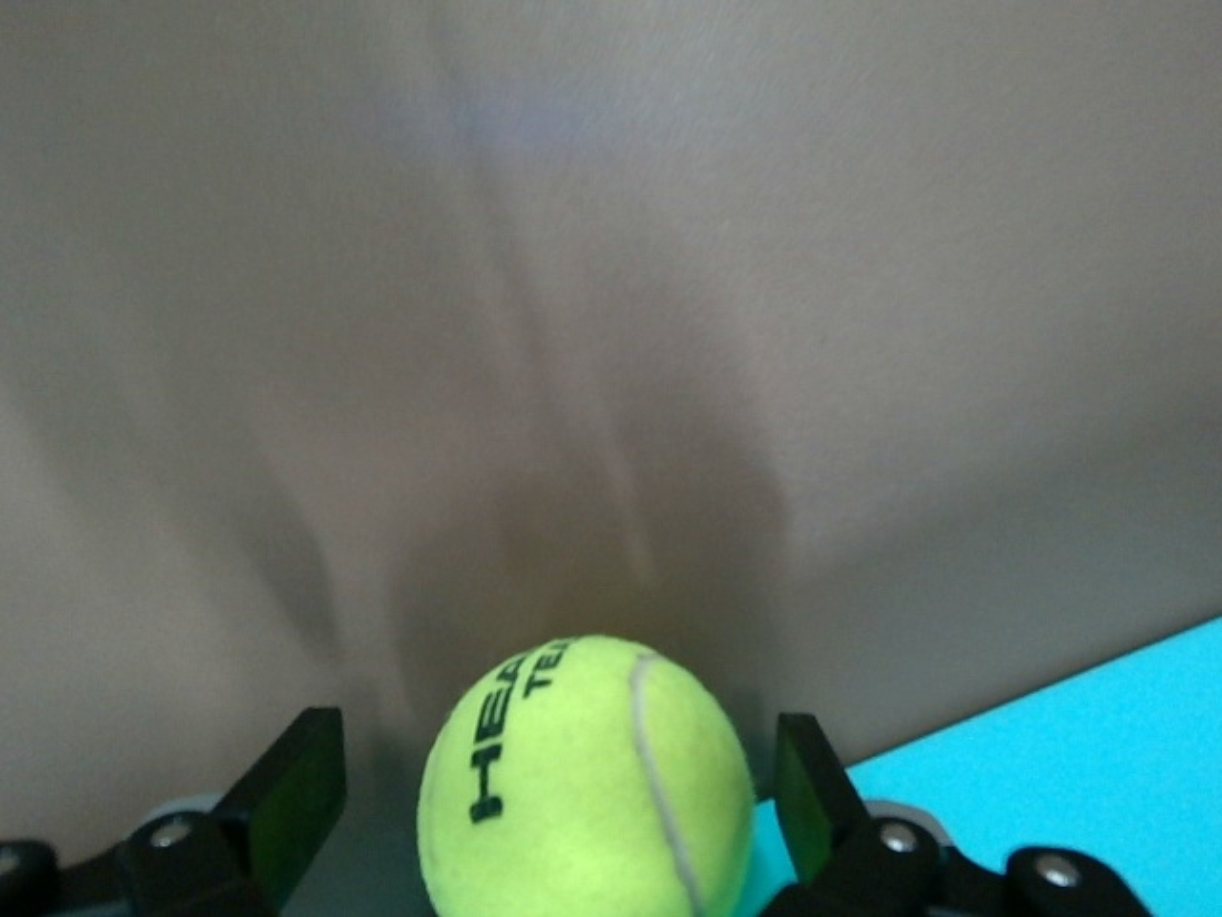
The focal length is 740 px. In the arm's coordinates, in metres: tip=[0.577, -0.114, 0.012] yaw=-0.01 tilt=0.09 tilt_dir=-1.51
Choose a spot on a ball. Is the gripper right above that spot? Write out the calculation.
Ball: pixel (587, 778)
Spot straight below the gripper: (567, 730)
Error right in the picture ≈ 0.006 m
Error up in the picture ≈ 0.015 m (measured parallel to the ground, though from here the point appears below the landing spot)
Picture right, in the arm's axes = (cos(yaw), sin(yaw)) = (cos(-0.01), sin(-0.01)) = (1.000, -0.010)
Picture up, in the arm's axes = (-sin(yaw), cos(yaw)) = (0.010, 1.000)
Move = error right · picture right + error up · picture up = 0.006 · (1.000, -0.010) + 0.015 · (0.010, 1.000) = (0.006, 0.015) m
New position = tip + move = (0.577, -0.114) + (0.006, 0.015) = (0.583, -0.099) m
Length of the move = √(0.006² + 0.015²) = 0.016 m
Lined up (within 0.02 m)? 0.016 < 0.02, so yes
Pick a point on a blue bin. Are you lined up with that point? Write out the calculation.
Blue bin: pixel (1070, 765)
Spot straight below the gripper: (567, 730)
Error right in the picture ≈ 0.113 m
Error up in the picture ≈ -0.009 m
Picture right, in the arm's axes = (cos(yaw), sin(yaw)) = (cos(-0.01), sin(-0.01)) = (1.000, -0.010)
Picture up, in the arm's axes = (-sin(yaw), cos(yaw)) = (0.010, 1.000)
Move = error right · picture right + error up · picture up = 0.113 · (1.000, -0.010) + (-0.009) · (0.010, 1.000) = (0.113, -0.010) m
New position = tip + move = (0.577, -0.114) + (0.113, -0.010) = (0.690, -0.124) m
Length of the move = √(0.113² + (-0.010)²) = 0.113 m
Lined up (within 0.02 m)? 0.113 ≥ 0.02, so no
